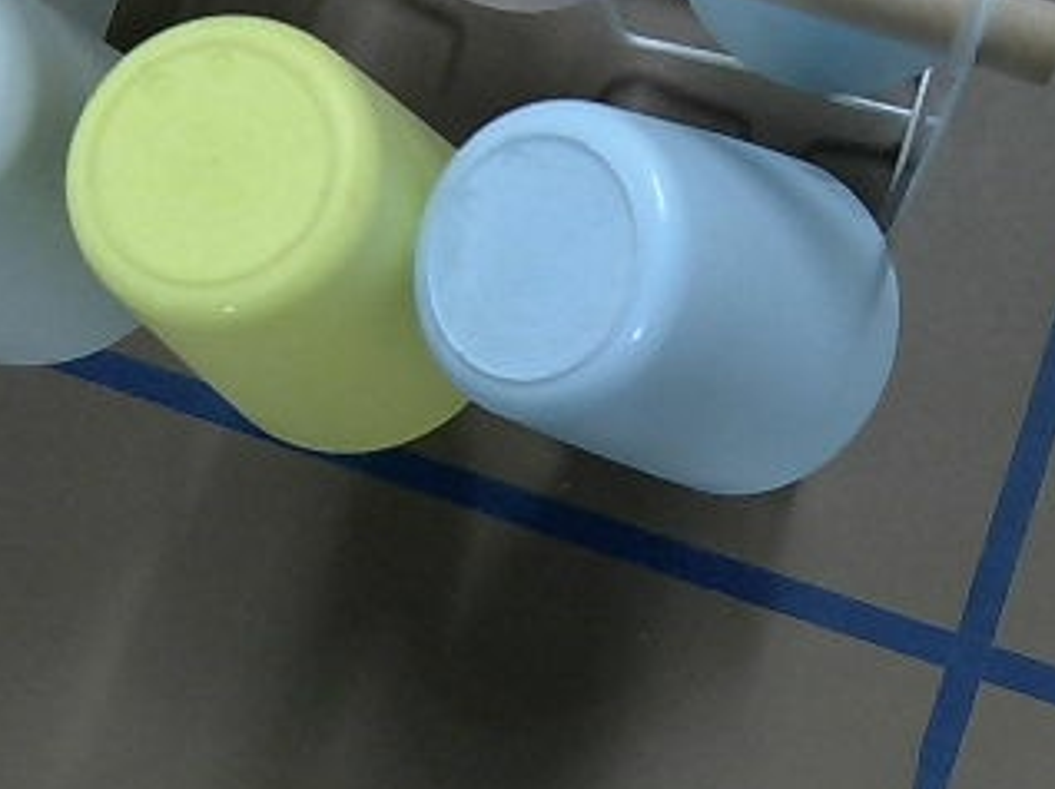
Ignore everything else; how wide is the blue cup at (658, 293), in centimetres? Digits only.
6.3

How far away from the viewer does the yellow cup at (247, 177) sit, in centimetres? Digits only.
26.2

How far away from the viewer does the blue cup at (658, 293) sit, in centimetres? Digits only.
25.7

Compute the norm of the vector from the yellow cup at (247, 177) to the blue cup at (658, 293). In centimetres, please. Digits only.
7.3

